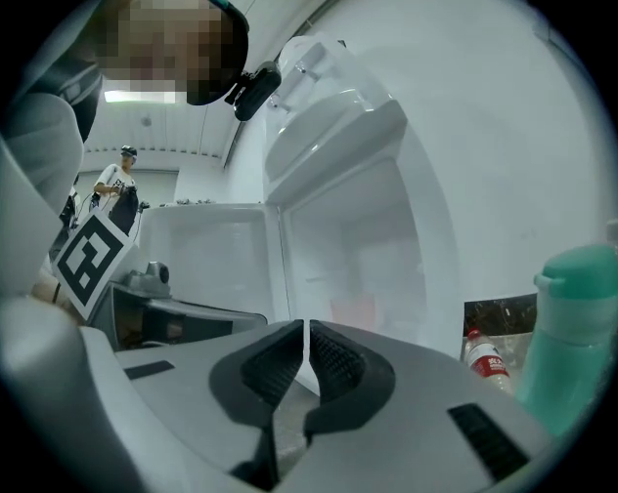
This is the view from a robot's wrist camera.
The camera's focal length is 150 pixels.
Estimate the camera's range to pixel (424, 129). Maybe 11.0 centimetres.
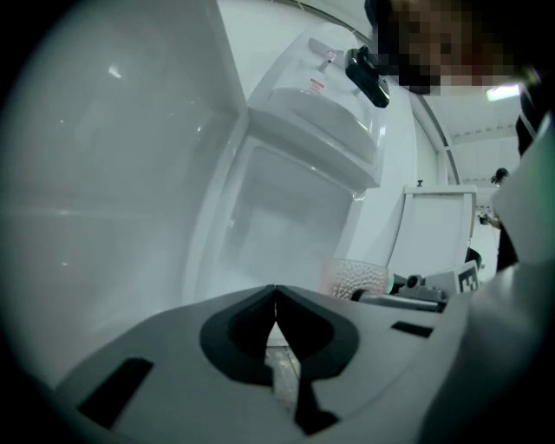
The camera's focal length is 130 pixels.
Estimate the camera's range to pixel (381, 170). Maybe 22.9 centimetres.
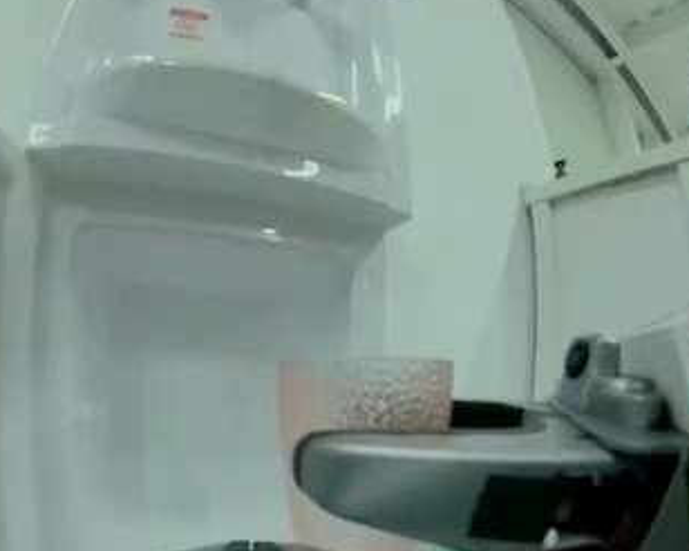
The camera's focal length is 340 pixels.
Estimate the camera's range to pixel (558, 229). Maybe 97.1 centimetres.
